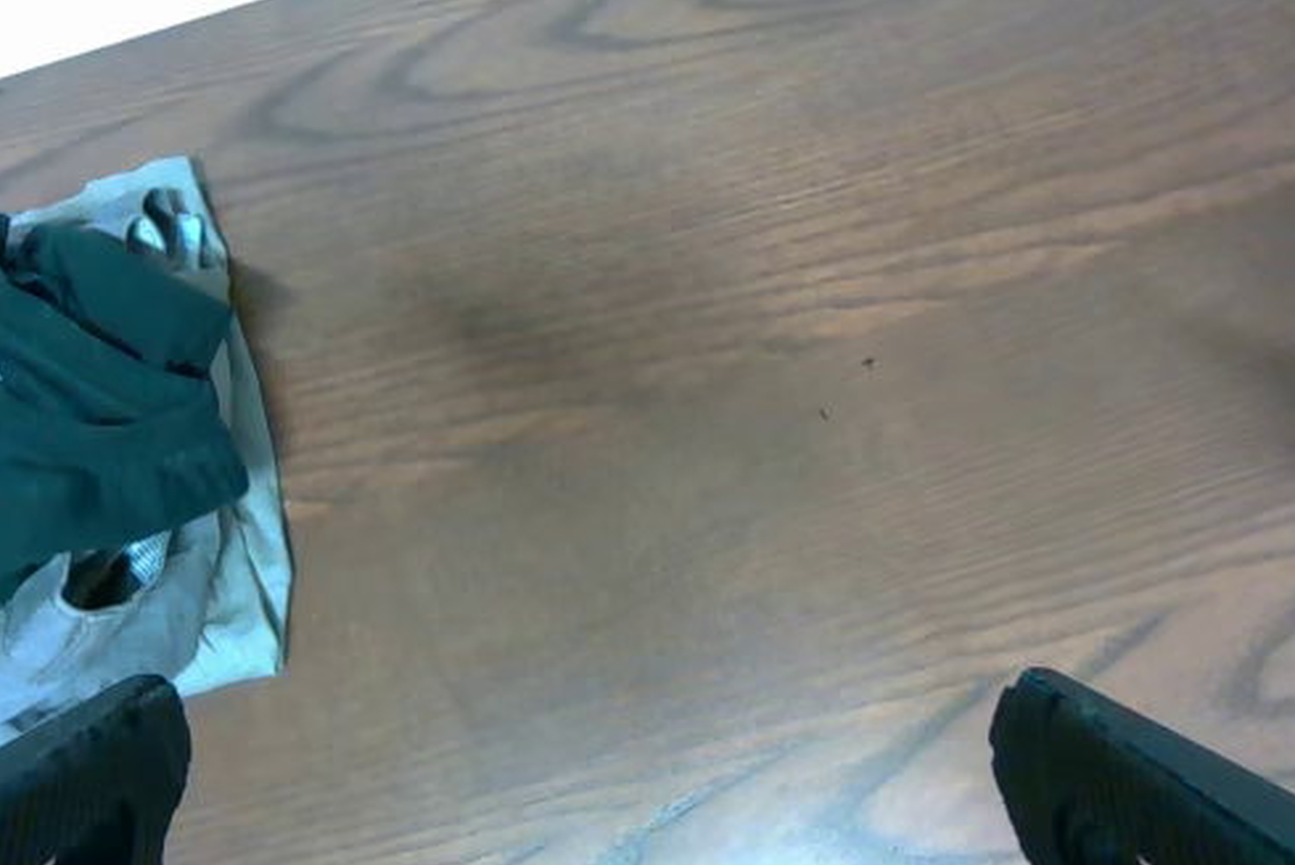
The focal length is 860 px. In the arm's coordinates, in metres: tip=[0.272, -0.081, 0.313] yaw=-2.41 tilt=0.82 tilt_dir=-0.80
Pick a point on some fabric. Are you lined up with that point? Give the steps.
Fabric: at (14, 440)
Where the gripper would land if lowered vertically: (621, 734)
Error right in the image ≈ -0.251 m
Error up in the image ≈ 0.111 m
Image right, in the arm's axes = (cos(yaw), sin(yaw)) = (cos(-2.41), sin(-2.41)) = (-0.744, -0.668)
Image up, in the arm's axes = (-sin(yaw), cos(yaw)) = (0.668, -0.744)
Move = error right · image right + error up · image up = -0.251 · (-0.744, -0.668) + 0.111 · (0.668, -0.744) = (0.261, 0.085) m
Target = tip + move = (0.272, -0.081) + (0.261, 0.085) = (0.533, 0.004) m
Distance to move = √(0.261² + 0.085²) = 0.274 m
Lined up (within 0.02 m)? 0.274 ≥ 0.02, so no
